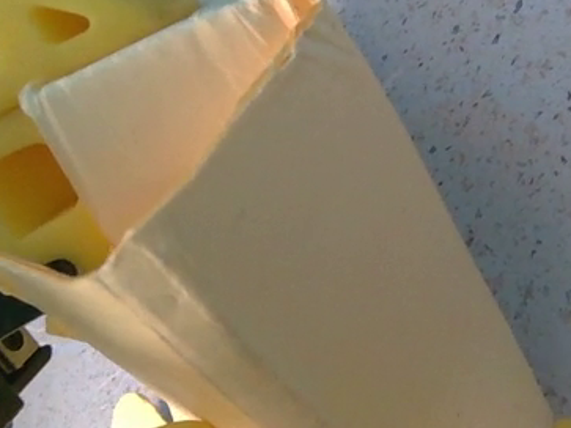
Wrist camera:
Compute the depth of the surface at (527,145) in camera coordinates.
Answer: 16.4 centimetres
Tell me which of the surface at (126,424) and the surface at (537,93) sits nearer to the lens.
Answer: The surface at (537,93)
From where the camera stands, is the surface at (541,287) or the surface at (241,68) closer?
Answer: The surface at (241,68)
